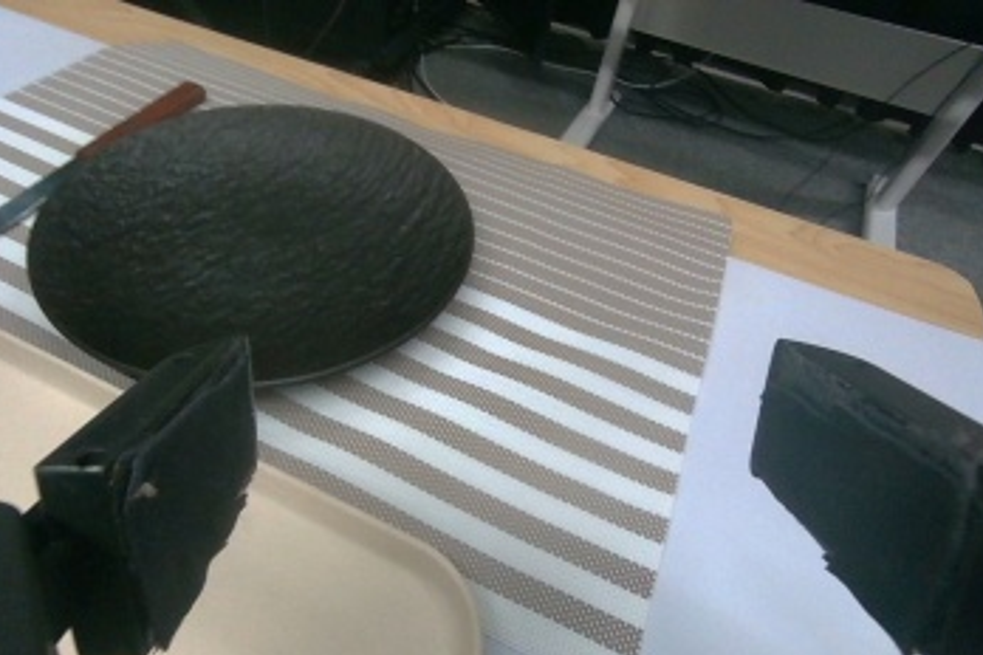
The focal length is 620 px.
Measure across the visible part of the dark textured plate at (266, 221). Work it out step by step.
Real size ≈ 20.3 cm
Opposite edges: (29, 245), (473, 245)
Size in pixels = 473 - 29 = 444 px
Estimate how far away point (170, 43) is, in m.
0.477
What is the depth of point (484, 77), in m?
1.792
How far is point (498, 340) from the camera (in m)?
0.295
